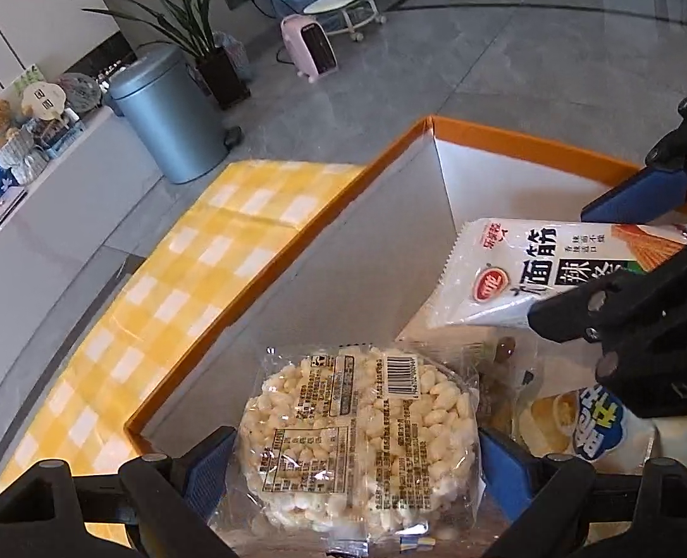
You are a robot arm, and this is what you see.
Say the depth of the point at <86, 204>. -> 1276mm
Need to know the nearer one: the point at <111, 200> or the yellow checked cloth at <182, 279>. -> the yellow checked cloth at <182, 279>
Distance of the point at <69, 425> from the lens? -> 320mm
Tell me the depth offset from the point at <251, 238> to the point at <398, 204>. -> -131mm
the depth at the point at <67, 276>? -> 1266mm
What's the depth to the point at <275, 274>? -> 209mm
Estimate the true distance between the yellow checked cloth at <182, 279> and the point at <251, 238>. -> 68mm
